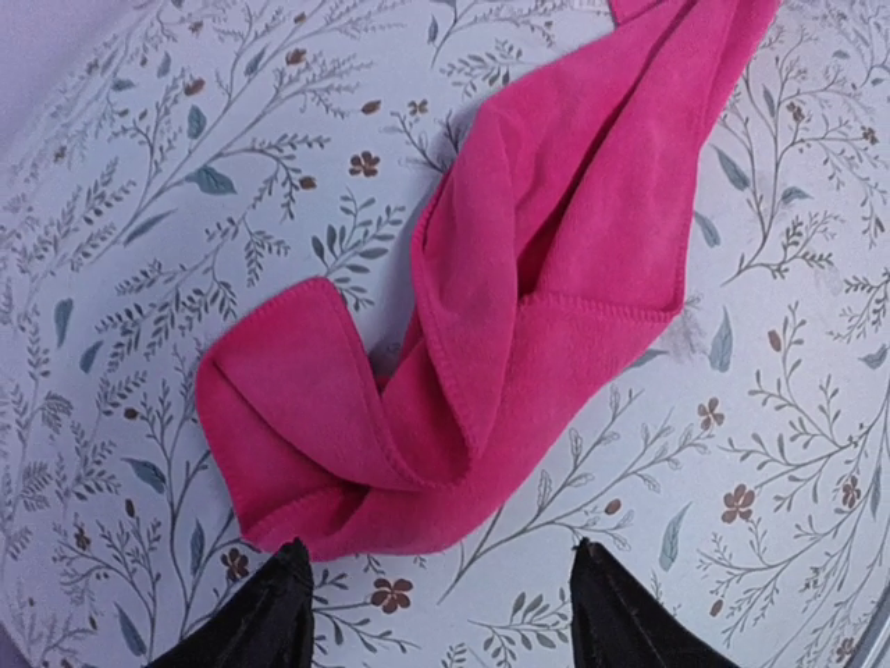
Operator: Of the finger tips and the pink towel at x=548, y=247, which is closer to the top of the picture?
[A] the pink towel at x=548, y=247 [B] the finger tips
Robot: A
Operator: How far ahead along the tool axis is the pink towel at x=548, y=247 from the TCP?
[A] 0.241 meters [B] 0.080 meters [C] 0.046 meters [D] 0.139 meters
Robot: D
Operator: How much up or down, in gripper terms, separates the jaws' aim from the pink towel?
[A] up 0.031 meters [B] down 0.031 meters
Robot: A
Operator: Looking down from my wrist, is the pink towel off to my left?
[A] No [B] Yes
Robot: A
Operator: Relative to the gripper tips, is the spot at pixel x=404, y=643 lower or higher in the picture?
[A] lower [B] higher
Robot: A
